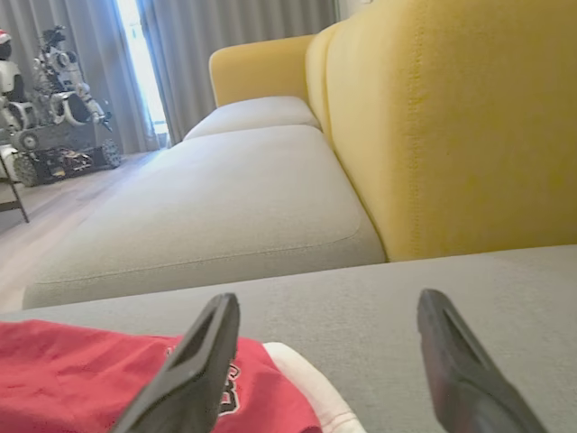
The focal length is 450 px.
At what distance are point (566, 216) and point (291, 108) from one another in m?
1.71

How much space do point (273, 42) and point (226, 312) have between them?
9.861ft

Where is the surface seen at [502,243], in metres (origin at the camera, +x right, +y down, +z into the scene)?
(0.291, 0.036, 0.584)

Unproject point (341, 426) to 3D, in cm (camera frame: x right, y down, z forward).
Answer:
(2.8, 11.4, 22.8)

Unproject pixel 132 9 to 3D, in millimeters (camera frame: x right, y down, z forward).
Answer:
(-1172, -1548, 3627)

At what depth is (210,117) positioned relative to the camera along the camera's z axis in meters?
2.31

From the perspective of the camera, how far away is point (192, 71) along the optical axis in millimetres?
3739

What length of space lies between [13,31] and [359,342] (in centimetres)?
421.3

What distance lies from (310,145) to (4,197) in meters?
2.63

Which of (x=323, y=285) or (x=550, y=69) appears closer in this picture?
(x=323, y=285)

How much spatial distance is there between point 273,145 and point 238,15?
272.9 cm

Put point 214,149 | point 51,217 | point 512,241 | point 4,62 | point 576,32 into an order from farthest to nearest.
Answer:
point 4,62 > point 51,217 > point 214,149 > point 512,241 > point 576,32

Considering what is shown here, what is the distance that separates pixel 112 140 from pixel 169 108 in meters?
0.56

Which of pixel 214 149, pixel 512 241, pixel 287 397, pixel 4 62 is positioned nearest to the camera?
pixel 287 397

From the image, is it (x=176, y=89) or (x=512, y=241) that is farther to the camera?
(x=176, y=89)

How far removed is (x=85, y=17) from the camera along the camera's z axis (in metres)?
3.62

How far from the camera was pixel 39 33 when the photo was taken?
366.0 cm

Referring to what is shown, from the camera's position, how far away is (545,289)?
36.5cm

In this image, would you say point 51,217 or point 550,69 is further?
point 51,217

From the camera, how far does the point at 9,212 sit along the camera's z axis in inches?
100.91

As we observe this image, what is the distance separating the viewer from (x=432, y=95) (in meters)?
0.54

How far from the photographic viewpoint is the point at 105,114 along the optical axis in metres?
3.46

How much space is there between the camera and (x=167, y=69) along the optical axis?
3735mm
